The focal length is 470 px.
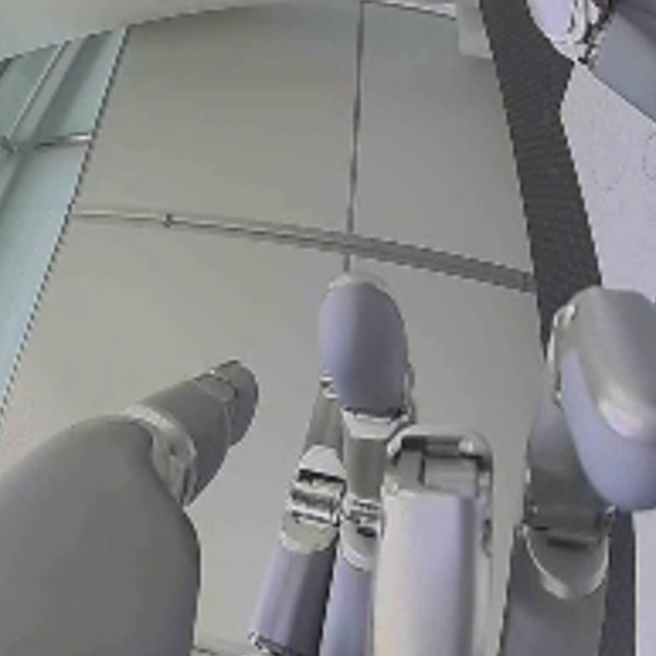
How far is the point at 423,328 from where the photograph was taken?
4.263 ft

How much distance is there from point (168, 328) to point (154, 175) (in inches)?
18.24

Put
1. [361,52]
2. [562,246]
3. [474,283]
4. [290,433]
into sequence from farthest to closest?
1. [361,52]
2. [474,283]
3. [290,433]
4. [562,246]

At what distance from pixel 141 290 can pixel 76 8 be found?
744mm

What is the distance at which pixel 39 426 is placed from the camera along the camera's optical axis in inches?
42.54

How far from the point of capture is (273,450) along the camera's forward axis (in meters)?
1.10

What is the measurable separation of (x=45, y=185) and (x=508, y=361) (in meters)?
1.68

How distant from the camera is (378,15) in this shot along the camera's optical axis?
1.82 meters

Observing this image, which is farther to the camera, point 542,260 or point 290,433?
point 290,433

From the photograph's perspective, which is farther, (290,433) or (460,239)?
(460,239)

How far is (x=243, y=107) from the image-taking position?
1.56 m

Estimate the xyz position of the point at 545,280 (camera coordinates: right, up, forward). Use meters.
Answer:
(0.225, 0.043, 0.458)

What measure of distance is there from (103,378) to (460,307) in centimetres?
102.1

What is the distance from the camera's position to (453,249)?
1396 mm

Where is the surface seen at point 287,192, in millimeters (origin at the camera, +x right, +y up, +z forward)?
(-122, 344, 1440)

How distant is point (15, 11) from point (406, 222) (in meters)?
1.33

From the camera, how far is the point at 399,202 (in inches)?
57.34

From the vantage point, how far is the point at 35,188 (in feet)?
4.99

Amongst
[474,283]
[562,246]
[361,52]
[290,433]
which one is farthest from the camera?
[361,52]

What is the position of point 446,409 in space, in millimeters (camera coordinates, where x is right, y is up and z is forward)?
(317, -167, 1206)

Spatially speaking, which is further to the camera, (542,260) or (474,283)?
(474,283)

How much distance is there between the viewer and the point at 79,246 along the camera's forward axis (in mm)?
1301

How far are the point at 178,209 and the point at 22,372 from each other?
0.63 m
